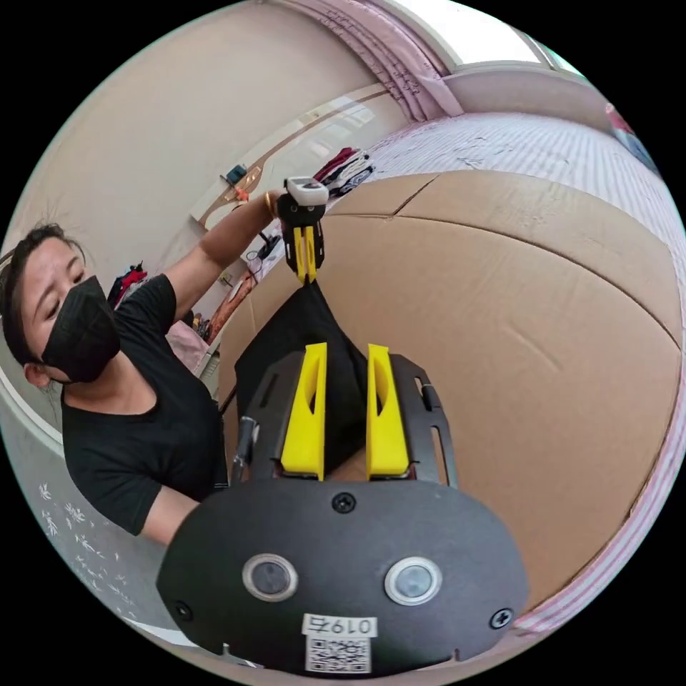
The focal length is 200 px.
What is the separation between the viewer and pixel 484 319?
0.621 feet

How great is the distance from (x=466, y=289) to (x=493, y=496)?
0.735 feet

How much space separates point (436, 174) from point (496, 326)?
1.740ft

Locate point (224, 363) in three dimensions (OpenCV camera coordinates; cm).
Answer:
(-41.3, 5.6, 61.4)

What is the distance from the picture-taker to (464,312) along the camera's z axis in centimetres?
20.7

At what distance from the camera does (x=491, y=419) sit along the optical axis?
0.143m

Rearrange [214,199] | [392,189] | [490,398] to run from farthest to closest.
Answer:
[214,199]
[392,189]
[490,398]

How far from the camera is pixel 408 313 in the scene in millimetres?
258

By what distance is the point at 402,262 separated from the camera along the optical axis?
315 millimetres

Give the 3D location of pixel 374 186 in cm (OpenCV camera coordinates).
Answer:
(10.9, -60.6, 62.1)

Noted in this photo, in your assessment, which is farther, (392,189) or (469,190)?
(392,189)

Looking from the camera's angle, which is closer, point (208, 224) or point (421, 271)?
point (421, 271)

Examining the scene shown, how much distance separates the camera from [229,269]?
1346mm

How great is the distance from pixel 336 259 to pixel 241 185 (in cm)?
122.9

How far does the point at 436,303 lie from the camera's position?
23.8cm

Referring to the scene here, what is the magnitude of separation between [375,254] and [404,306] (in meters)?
0.169

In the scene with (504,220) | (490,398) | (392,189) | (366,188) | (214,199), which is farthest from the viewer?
(214,199)

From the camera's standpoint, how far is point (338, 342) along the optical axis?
29.6 cm

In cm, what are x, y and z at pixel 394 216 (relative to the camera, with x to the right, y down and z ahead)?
(11.6, -30.7, 41.3)

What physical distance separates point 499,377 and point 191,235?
1841mm

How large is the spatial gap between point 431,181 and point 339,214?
0.360 m

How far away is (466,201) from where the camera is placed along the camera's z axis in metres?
0.291
